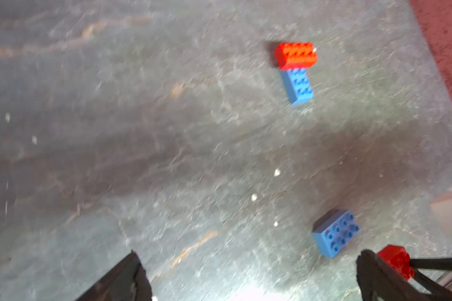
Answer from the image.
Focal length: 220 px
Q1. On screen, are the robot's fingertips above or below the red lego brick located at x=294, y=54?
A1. In the picture, the robot's fingertips are below the red lego brick located at x=294, y=54.

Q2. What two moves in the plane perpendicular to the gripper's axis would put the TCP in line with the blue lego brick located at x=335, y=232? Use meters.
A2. The alignment correction needed for the blue lego brick located at x=335, y=232 in the tool frame is 0.115 m right and 0.151 m down.

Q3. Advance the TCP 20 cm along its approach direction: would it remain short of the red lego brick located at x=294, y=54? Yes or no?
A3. yes

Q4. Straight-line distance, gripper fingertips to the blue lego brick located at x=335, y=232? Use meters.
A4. Something like 0.240 m.

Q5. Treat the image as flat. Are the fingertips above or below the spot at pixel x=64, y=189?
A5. In the image, the fingertips are below the spot at pixel x=64, y=189.

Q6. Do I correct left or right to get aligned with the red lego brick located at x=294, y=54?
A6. For the red lego brick located at x=294, y=54, it's right.

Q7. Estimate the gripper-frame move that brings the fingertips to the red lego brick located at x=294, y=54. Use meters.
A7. In the end effector's own frame, reaching the red lego brick located at x=294, y=54 takes a move of 0.068 m right, 0.043 m up and 0.287 m forward.

